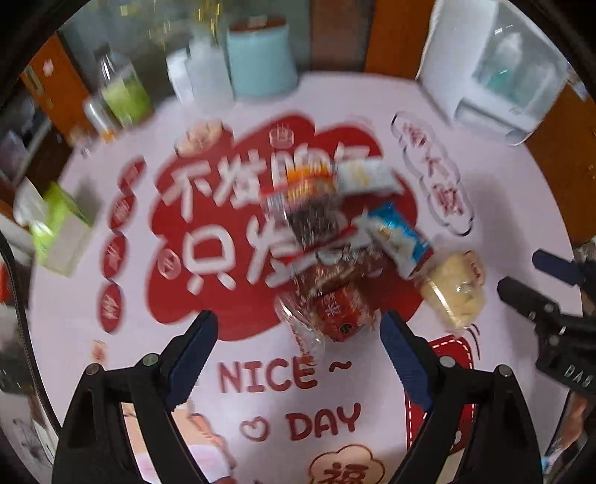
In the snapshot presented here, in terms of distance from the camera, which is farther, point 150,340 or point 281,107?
point 281,107

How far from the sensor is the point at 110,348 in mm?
190

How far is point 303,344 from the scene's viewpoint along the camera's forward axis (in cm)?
19.5

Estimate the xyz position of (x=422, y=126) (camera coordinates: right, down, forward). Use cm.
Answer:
(20.2, -20.2, 28.7)

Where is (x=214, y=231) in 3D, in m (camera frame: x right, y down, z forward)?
(-0.087, -0.023, 0.234)

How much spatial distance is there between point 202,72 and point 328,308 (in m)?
0.36

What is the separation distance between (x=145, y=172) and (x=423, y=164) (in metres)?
0.40

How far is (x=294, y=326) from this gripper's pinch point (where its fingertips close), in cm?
7.7

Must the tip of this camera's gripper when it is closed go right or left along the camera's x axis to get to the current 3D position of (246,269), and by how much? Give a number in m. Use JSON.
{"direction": "left", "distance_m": 0.049}

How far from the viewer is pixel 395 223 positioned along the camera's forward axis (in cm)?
20.6

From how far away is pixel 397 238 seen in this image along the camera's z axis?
0.20m

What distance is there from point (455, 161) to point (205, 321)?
367mm

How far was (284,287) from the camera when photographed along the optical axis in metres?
0.21

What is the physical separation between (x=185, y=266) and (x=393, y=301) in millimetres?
213

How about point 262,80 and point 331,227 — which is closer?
point 331,227

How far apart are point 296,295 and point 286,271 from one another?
0.086 feet

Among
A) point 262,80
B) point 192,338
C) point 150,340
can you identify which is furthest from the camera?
point 262,80

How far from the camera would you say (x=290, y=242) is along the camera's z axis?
22.7cm

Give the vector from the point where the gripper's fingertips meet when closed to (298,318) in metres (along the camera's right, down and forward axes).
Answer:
(0.002, 0.025, 0.072)

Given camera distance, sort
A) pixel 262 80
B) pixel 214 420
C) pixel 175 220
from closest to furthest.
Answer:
pixel 214 420, pixel 175 220, pixel 262 80

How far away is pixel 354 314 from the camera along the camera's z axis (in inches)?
6.82

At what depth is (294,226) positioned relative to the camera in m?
0.21

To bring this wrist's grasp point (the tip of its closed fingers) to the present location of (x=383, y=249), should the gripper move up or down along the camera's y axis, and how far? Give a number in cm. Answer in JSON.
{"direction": "up", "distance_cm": 3.8}

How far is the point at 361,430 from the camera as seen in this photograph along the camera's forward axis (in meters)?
0.16

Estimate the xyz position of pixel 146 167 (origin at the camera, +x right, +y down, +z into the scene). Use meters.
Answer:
(-0.225, -0.127, 0.273)

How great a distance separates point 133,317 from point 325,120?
0.35 m

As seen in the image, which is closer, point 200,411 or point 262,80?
point 200,411
